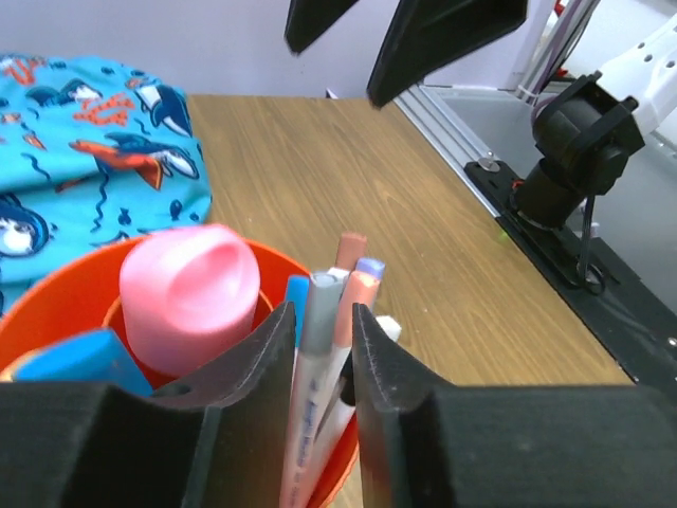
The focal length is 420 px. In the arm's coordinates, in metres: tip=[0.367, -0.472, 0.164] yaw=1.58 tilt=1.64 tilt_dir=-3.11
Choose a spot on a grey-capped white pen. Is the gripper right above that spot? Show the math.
Grey-capped white pen: at (315, 307)
Where the gripper would land: (315, 338)
Error right in the picture ≈ -0.002 m
Error up in the picture ≈ 0.007 m
Picture right, in the arm's axes = (cos(yaw), sin(yaw)) = (cos(1.58), sin(1.58)) = (-0.009, 1.000)
Picture up, in the arm's axes = (-sin(yaw), cos(yaw)) = (-1.000, -0.009)
Move = error right × picture right + error up × picture up = -0.002 × (-0.009, 1.000) + 0.007 × (-1.000, -0.009) = (-0.007, -0.002) m
Goal = tip + move = (0.367, -0.472) + (-0.007, -0.002) = (0.360, -0.474) m
Distance to move = √((-0.007)² + (-0.002)²) = 0.007 m
Lined up (within 0.02 m)? 0.007 < 0.02, so yes
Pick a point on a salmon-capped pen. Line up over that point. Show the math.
Salmon-capped pen: at (358, 291)
Where the gripper would land: (315, 338)
Error right in the picture ≈ 0.014 m
Error up in the picture ≈ 0.016 m
Picture right, in the arm's axes = (cos(yaw), sin(yaw)) = (cos(1.58), sin(1.58)) = (-0.009, 1.000)
Picture up, in the arm's axes = (-sin(yaw), cos(yaw)) = (-1.000, -0.009)
Move = error right × picture right + error up × picture up = 0.014 × (-0.009, 1.000) + 0.016 × (-1.000, -0.009) = (-0.016, 0.014) m
Goal = tip + move = (0.367, -0.472) + (-0.016, 0.014) = (0.351, -0.458) m
Distance to move = √((-0.016)² + 0.014²) = 0.021 m
Lined up before moving (within 0.02 m)? 0.021 ≥ 0.02, so no
